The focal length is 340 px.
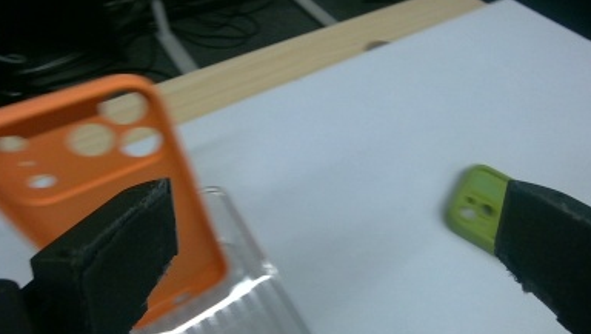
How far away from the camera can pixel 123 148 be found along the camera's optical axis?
0.522 ft

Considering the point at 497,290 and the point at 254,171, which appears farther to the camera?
the point at 254,171

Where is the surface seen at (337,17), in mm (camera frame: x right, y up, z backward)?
(219, 770, -1719)

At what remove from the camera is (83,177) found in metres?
0.16

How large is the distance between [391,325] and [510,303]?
0.09 metres

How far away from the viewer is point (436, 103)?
1.175 ft

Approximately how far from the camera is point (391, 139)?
0.33m

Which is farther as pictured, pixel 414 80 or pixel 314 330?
pixel 414 80

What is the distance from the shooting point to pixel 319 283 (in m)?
0.24

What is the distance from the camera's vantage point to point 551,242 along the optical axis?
0.07 meters

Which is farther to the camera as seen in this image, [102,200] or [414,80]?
[414,80]

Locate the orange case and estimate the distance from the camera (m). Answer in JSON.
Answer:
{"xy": [79, 170], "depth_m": 0.153}

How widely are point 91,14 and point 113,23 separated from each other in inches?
2.55

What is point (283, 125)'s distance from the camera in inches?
13.14

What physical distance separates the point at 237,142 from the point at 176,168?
0.15 metres

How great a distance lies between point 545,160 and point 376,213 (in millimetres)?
186

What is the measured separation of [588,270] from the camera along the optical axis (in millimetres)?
64

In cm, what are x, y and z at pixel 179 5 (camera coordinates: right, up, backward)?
(-59.6, 83.1, -173.4)
